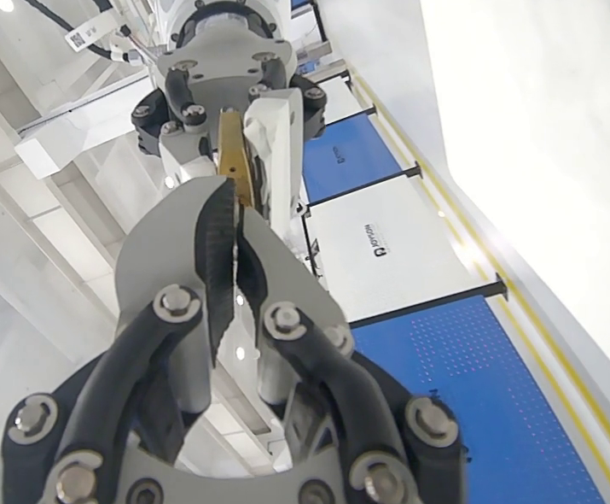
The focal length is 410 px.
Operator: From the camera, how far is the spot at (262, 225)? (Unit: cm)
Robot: Depth: 11.8 cm.
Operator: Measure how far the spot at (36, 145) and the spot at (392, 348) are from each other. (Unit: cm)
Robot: Around 316.9 cm.
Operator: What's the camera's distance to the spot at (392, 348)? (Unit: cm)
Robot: Roughly 259.0 cm from the viewpoint.
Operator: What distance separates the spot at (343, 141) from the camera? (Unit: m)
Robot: Maybe 4.436 m.
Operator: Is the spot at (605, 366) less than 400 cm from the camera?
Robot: yes
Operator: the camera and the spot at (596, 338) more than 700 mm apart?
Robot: no
